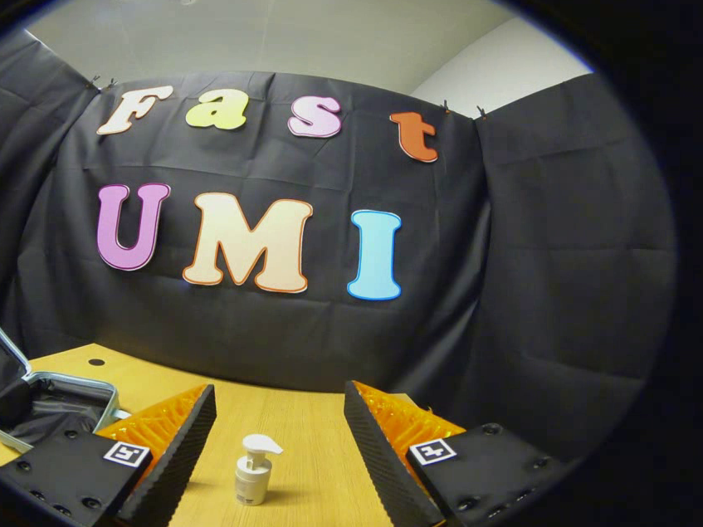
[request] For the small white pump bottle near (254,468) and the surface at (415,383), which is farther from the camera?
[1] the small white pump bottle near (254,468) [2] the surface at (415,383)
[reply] 2
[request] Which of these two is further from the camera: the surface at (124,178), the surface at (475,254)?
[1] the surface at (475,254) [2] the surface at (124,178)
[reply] 1
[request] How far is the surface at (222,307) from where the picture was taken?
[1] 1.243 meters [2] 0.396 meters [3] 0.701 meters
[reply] 3
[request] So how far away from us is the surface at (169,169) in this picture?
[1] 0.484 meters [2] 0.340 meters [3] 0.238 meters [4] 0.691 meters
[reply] 4
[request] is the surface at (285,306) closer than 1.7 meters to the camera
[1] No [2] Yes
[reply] 2
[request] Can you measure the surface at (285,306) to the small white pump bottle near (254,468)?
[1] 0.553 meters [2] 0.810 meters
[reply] 1
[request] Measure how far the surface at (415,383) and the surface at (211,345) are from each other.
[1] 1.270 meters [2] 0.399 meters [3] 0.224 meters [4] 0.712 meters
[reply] 4
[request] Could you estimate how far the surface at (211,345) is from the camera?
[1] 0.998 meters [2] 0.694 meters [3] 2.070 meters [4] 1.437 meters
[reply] 2
